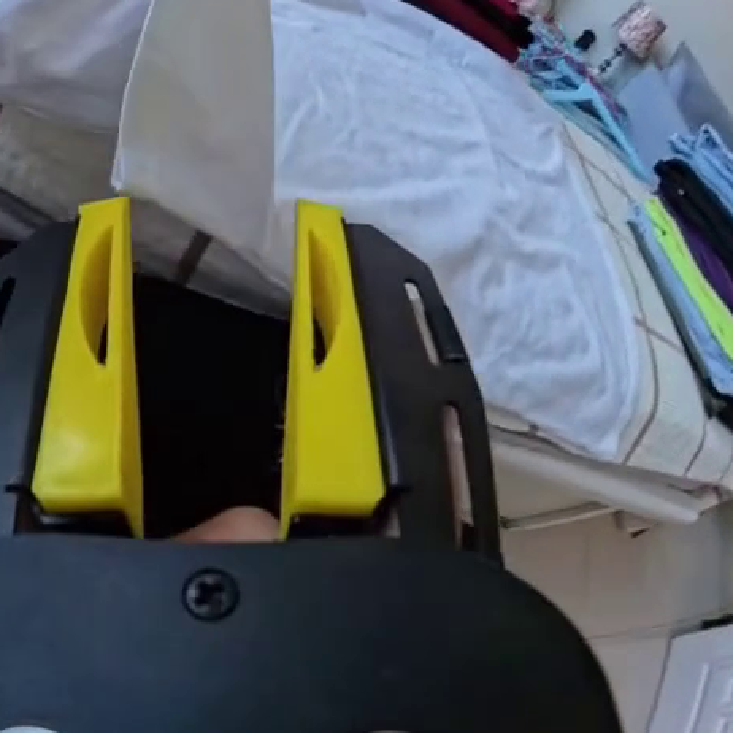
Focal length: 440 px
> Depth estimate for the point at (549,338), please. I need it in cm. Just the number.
46
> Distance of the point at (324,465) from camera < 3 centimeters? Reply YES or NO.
NO
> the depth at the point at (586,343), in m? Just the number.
0.49
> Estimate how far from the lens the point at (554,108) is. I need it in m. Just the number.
0.90
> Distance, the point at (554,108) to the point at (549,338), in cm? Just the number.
74
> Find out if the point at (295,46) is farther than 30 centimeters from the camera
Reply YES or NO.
YES
